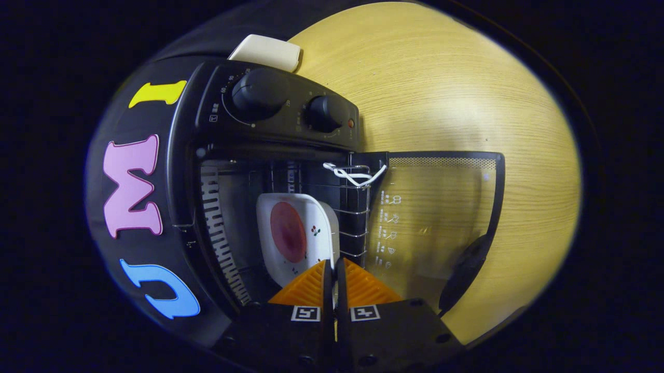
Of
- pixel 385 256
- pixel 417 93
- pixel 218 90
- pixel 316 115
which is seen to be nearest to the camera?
pixel 218 90

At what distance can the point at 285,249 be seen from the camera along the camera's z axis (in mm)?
205

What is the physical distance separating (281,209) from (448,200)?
18.9cm

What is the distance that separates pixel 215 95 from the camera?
6.2cm

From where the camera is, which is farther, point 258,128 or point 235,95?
point 258,128

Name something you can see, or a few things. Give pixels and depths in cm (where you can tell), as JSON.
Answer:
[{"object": "wire rack", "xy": [355, 217]}, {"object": "glass door", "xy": [441, 217]}, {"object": "toaster oven", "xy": [270, 171]}, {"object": "plate", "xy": [319, 215]}, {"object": "wooden tabletop", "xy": [441, 88], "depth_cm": 12.7}, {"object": "dark handle", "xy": [464, 272]}]

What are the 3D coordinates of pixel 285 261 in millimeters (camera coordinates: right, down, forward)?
(-70, 108, 209)

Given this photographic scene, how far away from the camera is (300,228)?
0.178m

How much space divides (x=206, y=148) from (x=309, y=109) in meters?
0.084

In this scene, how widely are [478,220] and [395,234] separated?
102 mm

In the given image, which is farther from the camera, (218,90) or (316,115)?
(316,115)

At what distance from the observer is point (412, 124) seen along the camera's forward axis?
0.530 ft

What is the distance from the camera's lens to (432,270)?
6.34 inches

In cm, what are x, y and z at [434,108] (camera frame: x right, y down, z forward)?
(10.8, -10.7, 14.1)

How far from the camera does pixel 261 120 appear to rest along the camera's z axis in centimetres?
9.2

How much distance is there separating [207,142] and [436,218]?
209 mm

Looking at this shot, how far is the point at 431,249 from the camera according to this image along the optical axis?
16.2 cm

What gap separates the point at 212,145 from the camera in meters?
0.074
